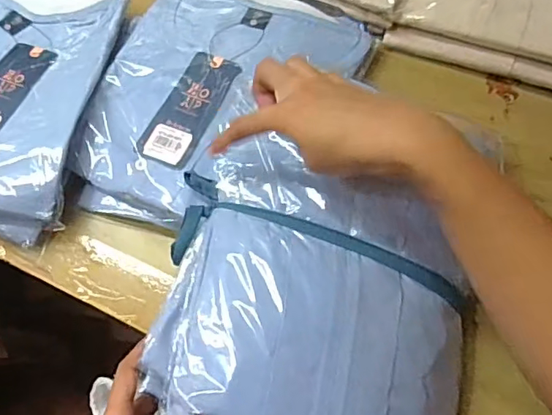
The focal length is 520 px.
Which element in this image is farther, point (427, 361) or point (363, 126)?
point (427, 361)

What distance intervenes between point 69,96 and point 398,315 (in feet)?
1.065

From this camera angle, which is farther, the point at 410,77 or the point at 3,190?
the point at 410,77

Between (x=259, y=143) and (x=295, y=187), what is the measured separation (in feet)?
0.141

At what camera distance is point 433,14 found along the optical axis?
0.501 meters

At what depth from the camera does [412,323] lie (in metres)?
0.370

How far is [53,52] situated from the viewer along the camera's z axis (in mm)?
468

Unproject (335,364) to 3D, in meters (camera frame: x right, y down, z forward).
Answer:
(0.034, 0.096, 0.342)

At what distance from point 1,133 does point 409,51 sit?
15.50 inches

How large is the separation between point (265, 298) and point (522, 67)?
0.342 metres

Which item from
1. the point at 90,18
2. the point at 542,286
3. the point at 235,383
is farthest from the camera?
the point at 90,18

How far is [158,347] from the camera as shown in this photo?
1.123 ft

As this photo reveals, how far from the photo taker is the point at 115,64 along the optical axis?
0.477 m

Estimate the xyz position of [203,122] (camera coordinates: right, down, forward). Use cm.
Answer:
(-6.4, -7.4, 44.1)

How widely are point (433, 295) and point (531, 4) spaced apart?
29.9 cm

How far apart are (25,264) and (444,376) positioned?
344mm

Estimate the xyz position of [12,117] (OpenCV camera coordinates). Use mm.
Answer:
(-231, -79, 427)

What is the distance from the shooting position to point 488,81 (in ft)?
1.734

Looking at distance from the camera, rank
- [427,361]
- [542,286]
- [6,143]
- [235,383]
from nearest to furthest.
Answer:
[542,286], [235,383], [427,361], [6,143]

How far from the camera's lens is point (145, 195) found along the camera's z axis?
1.392ft

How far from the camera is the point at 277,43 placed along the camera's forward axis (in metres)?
0.484

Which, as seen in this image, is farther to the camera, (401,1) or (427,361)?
(401,1)

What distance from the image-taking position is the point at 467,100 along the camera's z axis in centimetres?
51.8
